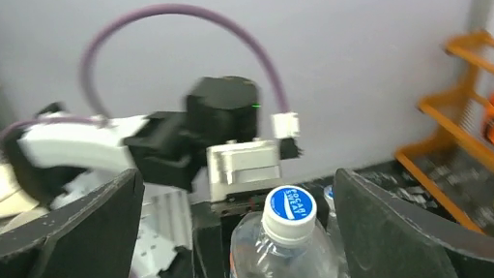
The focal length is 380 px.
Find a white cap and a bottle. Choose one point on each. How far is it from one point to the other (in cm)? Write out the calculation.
White cap: at (290, 208), depth ≈ 21.0 cm
Bottle: at (284, 262), depth ≈ 21.5 cm
Gap in the image plane ≈ 3.2 cm
Depth gap = 21.5 - 21.0 = 0.5 cm
Total distance = √(gap in the image plane² + depth gap²) = √(3.2² + 0.5²) = 3.2 cm
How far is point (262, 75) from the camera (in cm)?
81.4
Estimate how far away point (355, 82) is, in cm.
88.0
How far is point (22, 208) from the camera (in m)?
0.928
